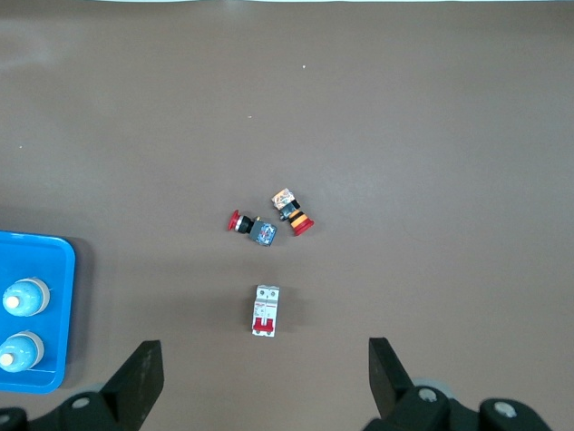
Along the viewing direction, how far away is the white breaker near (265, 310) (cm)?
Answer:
54.3cm
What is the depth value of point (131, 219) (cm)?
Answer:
61.1cm
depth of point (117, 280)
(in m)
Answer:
0.611m
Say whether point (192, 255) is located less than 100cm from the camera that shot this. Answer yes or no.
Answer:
Yes
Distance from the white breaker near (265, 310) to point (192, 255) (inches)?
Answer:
6.5in
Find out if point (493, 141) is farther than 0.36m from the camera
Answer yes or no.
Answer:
Yes
